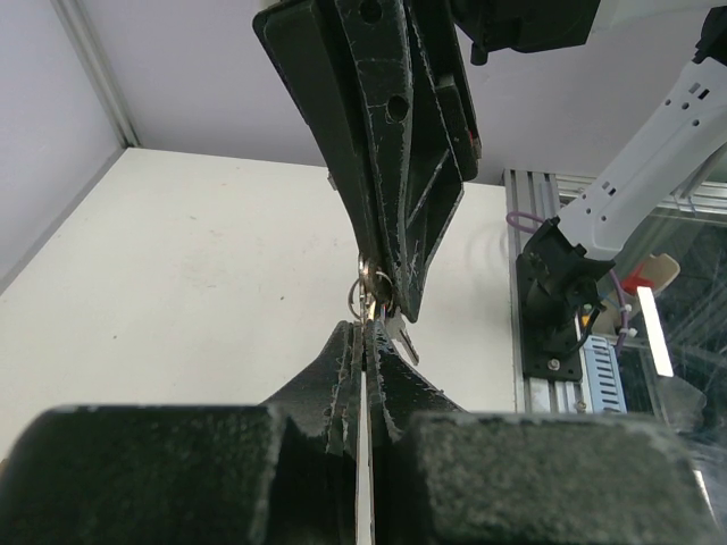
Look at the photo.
I want to know how far the surface at (524, 392) is from the camera. Measure in cm.

52.7

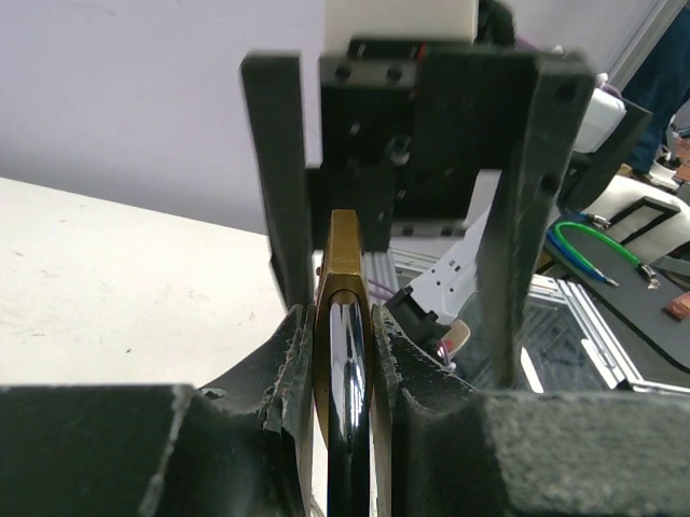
I want to know how far the surface at (626, 144) is from the camera. Measure in cm.

41.4

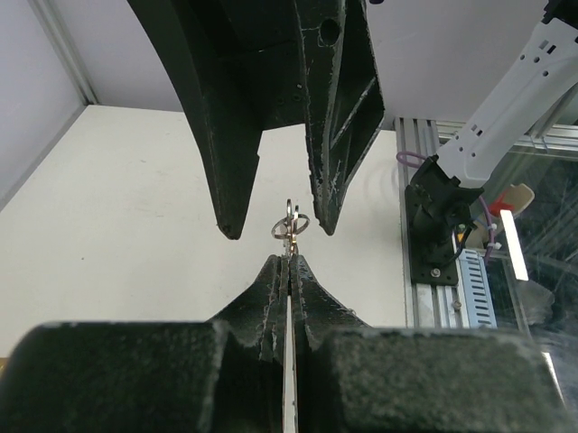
I want to know how far the surface at (188, 147) is from the camera. Measure in cm.

72.2

